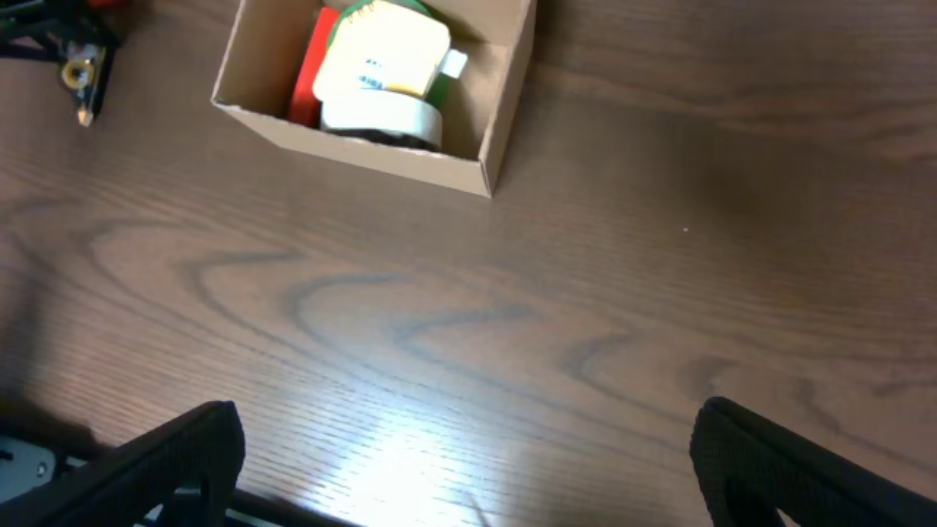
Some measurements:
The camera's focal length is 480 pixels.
Prompt: the move, not forward, that aims the claw at the box at [489, 24]?
[A] right 1.8 centimetres, then down 8.7 centimetres [B] right 1.8 centimetres, then up 8.7 centimetres
Response: [B] right 1.8 centimetres, then up 8.7 centimetres

Prompt: What is the depth gap between the gripper fingertips and the box at [489, 24], along the approach direction only?
[A] 16.7 centimetres [B] 35.2 centimetres
Response: [B] 35.2 centimetres

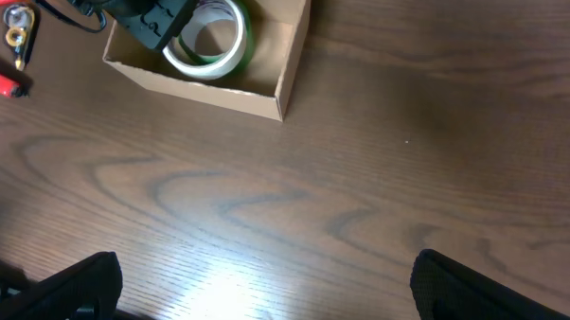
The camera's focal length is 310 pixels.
Prompt: the move, not forward, that aims the claw at the box at [258, 96]?
Response: left 0.8 centimetres, then up 0.4 centimetres

Prompt: What is the depth gap between the gripper fingertips and the box at [258, 96], along the approach direction only?
[A] 10.5 centimetres [B] 23.0 centimetres
Response: [B] 23.0 centimetres

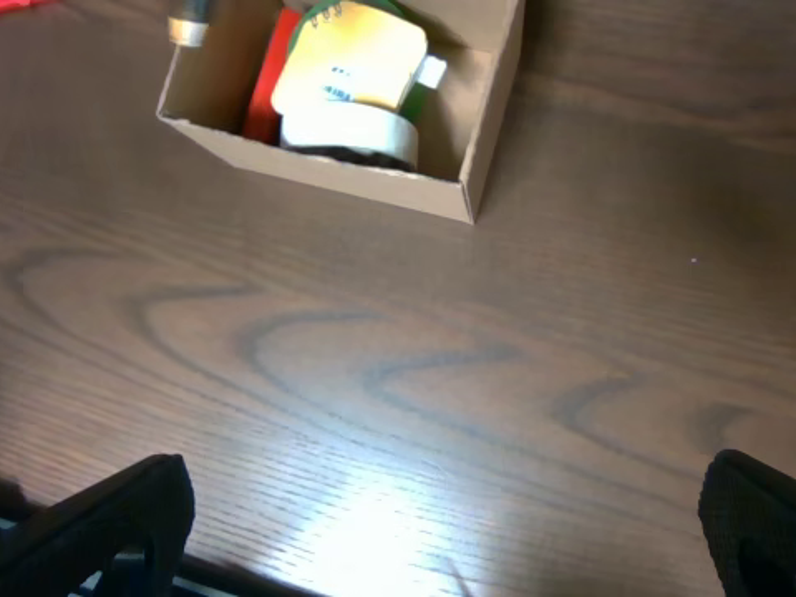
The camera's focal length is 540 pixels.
Prompt: the move, not forward, that aims the claw at the yellow spiral notebook at [360, 48]?
[A] left 4.8 centimetres, then down 7.3 centimetres [B] right 4.8 centimetres, then up 7.3 centimetres [C] right 4.8 centimetres, then down 7.3 centimetres [D] left 4.8 centimetres, then up 7.3 centimetres
Response: [D] left 4.8 centimetres, then up 7.3 centimetres

Prompt: What is the depth gap between the gripper fingertips and the yellow spiral notebook at [360, 48], along the approach direction only?
[A] 48.2 centimetres [B] 14.1 centimetres [C] 26.1 centimetres [D] 7.6 centimetres
Response: [C] 26.1 centimetres

